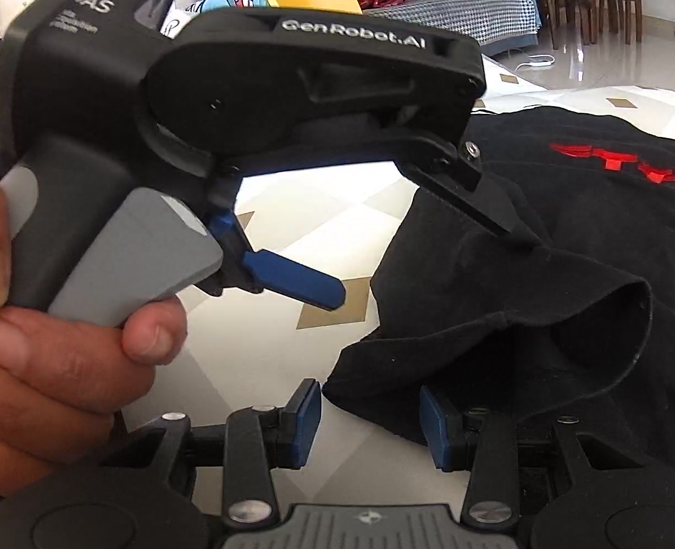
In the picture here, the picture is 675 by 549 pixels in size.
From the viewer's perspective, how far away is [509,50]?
5.858 feet

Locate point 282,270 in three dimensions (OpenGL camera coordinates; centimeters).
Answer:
(-2.8, 0.2, -20.3)

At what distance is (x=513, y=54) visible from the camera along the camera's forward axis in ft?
5.713

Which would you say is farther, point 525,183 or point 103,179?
point 525,183

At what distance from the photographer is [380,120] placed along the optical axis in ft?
0.336

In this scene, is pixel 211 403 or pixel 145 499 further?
pixel 211 403

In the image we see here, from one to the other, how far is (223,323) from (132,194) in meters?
0.178

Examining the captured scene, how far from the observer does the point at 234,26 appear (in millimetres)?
84

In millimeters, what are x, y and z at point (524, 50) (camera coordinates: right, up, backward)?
(974, 1225, -1801)

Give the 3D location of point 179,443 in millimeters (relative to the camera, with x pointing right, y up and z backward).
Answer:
(-33, -34, -76)

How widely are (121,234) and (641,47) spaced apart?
3345mm

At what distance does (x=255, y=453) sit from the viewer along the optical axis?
0.240 ft

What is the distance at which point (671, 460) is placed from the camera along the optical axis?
122 mm

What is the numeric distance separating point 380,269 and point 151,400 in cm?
17.5

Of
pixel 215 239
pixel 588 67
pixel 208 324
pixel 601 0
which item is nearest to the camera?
pixel 215 239

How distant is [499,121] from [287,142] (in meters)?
0.386

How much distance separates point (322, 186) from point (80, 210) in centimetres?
31.8

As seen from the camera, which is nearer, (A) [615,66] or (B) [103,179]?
(B) [103,179]

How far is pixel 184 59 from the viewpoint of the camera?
0.085m

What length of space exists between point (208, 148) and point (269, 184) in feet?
1.104

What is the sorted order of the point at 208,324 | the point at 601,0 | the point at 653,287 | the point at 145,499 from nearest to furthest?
1. the point at 145,499
2. the point at 653,287
3. the point at 208,324
4. the point at 601,0

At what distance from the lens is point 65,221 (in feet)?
0.310

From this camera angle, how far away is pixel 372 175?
39.8 cm
